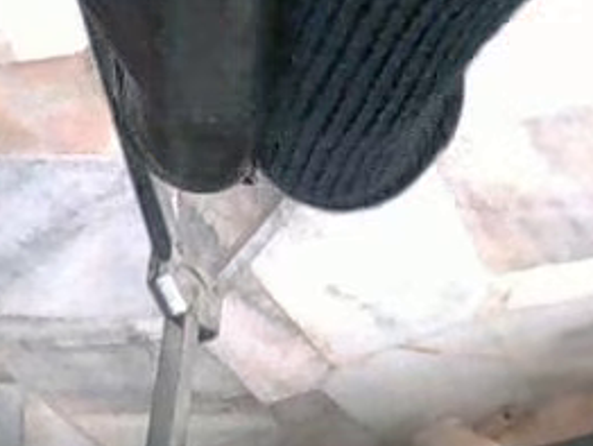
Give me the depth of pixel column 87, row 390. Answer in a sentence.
The depth of pixel column 87, row 390 is 1.29 metres.
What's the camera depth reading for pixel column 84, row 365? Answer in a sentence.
In camera coordinates, pixel column 84, row 365 has a depth of 1.25 metres.
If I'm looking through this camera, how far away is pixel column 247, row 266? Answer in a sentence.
Pixel column 247, row 266 has a depth from the camera of 1.13 metres.
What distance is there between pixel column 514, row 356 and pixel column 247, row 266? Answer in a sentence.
The distance of pixel column 514, row 356 from pixel column 247, row 266 is about 0.42 metres.
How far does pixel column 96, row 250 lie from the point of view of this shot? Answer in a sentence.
The z-distance from the camera to pixel column 96, row 250 is 1.09 metres.
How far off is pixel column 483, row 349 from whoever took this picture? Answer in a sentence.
Pixel column 483, row 349 is at a depth of 1.27 metres.
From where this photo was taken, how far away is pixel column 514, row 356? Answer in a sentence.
The depth of pixel column 514, row 356 is 1.28 metres.
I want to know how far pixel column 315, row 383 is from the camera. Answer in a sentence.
From the viewpoint of this photo, pixel column 315, row 383 is 1.31 metres away.
